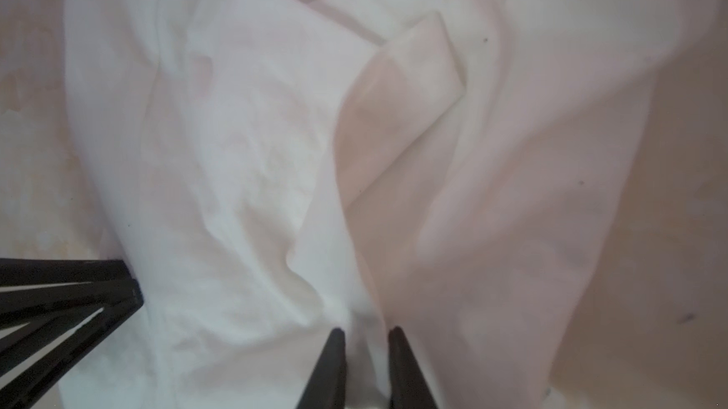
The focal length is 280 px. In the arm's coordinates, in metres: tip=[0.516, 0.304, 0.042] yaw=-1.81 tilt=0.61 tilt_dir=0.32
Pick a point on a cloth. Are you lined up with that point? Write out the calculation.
Cloth: pixel (412, 91)
Going straight down, the gripper lands at: (361, 343)
Gap right in the image ≈ 0.018 m
Gap up in the image ≈ 0.079 m
Image right, in the arm's axes = (cos(yaw), sin(yaw)) = (cos(-1.81), sin(-1.81)) = (-0.237, -0.972)
Image up, in the arm's axes = (-sin(yaw), cos(yaw)) = (0.972, -0.237)
Move = gap right × image right + gap up × image up = 0.018 × (-0.237, -0.972) + 0.079 × (0.972, -0.237) = (0.073, -0.036) m
Target = tip + move = (0.516, 0.304) + (0.073, -0.036) = (0.589, 0.268) m
Length of the move = √(0.073² + (-0.036)²) = 0.081 m
Lined up (within 0.02 m)? 0.081 ≥ 0.02, so no
